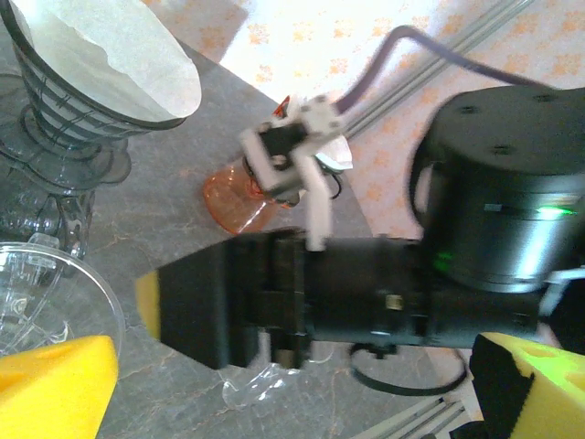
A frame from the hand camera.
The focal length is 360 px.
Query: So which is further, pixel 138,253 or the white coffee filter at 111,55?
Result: Of pixel 138,253 and the white coffee filter at 111,55, the more remote from the camera is pixel 138,253.
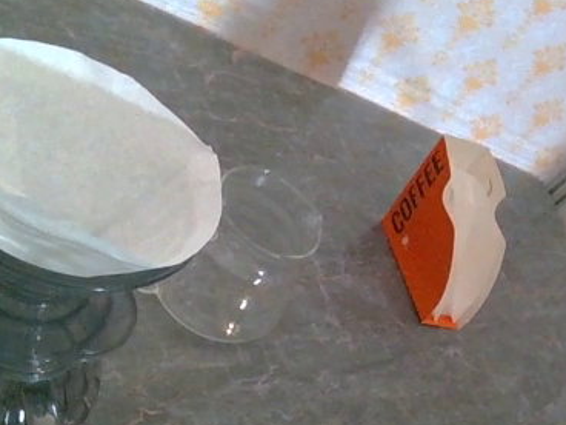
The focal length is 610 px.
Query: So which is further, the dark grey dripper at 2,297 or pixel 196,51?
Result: Of the dark grey dripper at 2,297 and pixel 196,51, the more remote from the camera is pixel 196,51.
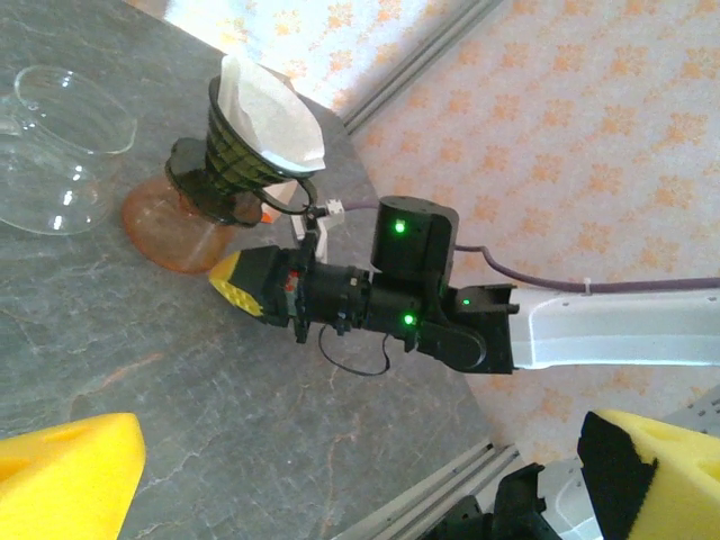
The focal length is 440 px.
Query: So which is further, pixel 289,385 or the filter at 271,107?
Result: Of pixel 289,385 and the filter at 271,107, the more remote from the camera is pixel 289,385.
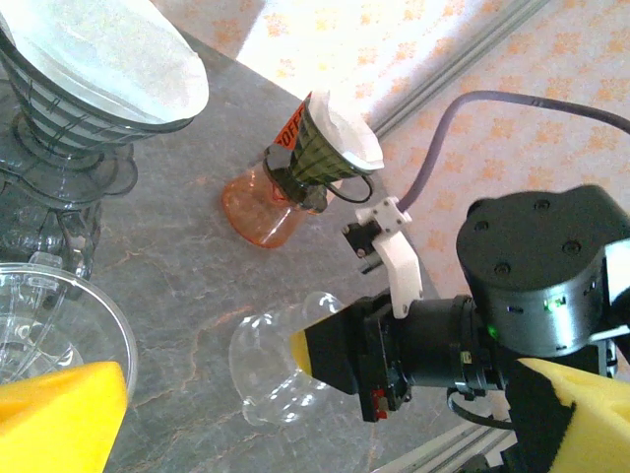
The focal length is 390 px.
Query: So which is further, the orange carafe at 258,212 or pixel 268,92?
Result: Of the orange carafe at 258,212 and pixel 268,92, the more remote from the camera is pixel 268,92.
